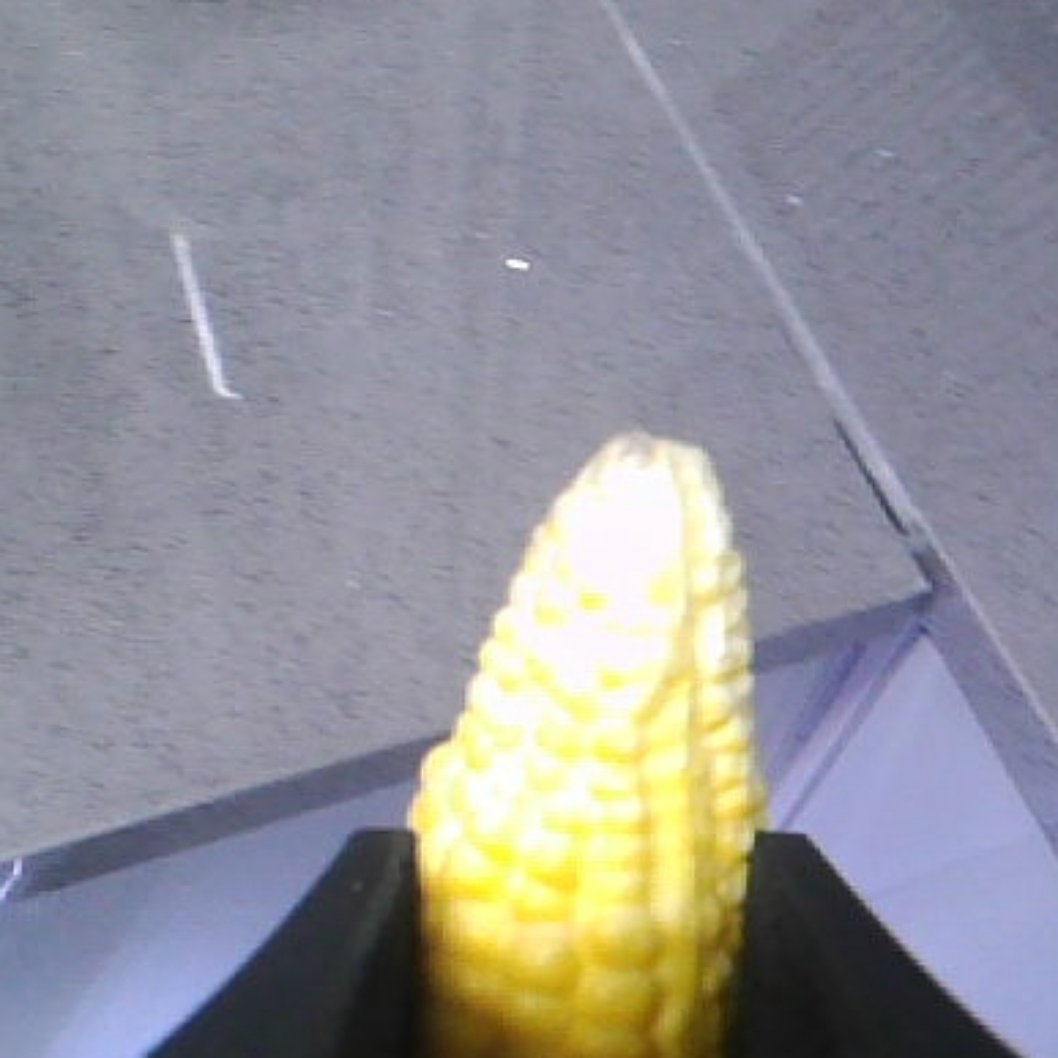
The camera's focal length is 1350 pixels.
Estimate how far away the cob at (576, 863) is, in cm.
10.8
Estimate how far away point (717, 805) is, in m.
0.110
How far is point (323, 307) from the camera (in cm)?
57.6
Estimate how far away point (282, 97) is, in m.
0.644
